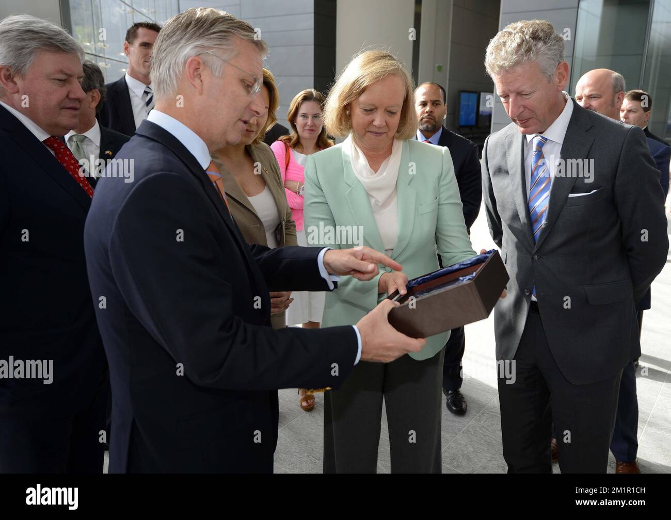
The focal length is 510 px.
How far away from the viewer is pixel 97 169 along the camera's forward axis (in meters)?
2.44

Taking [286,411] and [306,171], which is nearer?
[306,171]

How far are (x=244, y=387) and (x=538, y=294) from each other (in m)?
1.32

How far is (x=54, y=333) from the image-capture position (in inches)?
66.9

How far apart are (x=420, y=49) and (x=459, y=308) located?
15794mm

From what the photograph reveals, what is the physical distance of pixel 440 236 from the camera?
2.09 m

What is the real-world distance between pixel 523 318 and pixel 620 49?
34.3 feet

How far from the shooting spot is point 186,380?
1.23m

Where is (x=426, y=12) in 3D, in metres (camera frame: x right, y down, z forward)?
(2.77, -7.53, 15.35)

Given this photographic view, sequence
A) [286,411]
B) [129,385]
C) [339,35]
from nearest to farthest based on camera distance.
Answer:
1. [129,385]
2. [286,411]
3. [339,35]

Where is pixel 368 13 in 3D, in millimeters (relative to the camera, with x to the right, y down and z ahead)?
(856, -6341, 13008)

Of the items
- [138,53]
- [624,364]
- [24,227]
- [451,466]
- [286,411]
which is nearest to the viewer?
[24,227]

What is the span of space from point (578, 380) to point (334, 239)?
3.59ft

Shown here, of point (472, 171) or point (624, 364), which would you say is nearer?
point (624, 364)

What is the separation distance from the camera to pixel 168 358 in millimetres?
1208

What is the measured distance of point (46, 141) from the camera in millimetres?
1803

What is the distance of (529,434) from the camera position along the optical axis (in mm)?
2217

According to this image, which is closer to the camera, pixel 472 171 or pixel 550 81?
pixel 550 81

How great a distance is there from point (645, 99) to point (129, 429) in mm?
4632

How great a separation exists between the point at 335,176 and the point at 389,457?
1.77 m

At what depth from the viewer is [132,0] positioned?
8867mm

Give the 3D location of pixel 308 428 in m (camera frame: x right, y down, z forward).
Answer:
(-0.17, 1.07, 3.21)

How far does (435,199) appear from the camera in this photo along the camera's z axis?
2.02 meters
